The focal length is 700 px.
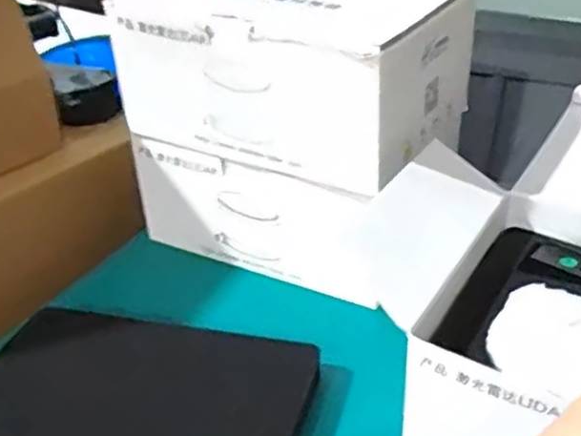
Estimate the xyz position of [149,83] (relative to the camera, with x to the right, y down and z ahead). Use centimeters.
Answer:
(-12.6, -12.2, 66.0)

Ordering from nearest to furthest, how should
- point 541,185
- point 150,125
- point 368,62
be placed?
point 368,62 → point 541,185 → point 150,125

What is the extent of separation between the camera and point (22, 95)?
0.877m

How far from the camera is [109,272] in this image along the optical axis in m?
0.711

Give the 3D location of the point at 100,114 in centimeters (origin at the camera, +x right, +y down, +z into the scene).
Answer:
(-22.8, -12.6, 89.3)

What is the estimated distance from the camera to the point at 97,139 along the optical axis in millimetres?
846

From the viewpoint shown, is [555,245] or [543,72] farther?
[543,72]

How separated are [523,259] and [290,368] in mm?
208

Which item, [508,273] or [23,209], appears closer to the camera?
[508,273]

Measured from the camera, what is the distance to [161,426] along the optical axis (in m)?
0.558

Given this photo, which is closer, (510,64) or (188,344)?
(188,344)

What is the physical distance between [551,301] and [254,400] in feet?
0.810

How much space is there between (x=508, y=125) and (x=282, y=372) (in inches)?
23.66

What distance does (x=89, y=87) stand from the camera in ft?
2.990

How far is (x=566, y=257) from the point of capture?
541 millimetres

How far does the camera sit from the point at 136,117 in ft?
2.286

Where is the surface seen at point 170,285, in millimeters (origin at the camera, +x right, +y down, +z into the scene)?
(-116, 67, 710)

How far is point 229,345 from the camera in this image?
590 millimetres

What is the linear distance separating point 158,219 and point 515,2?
1.121 metres

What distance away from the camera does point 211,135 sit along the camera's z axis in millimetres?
659

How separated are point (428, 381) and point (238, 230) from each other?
12.76 inches

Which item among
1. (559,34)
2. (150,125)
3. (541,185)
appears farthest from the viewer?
(559,34)

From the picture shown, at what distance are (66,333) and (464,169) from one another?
0.357 metres
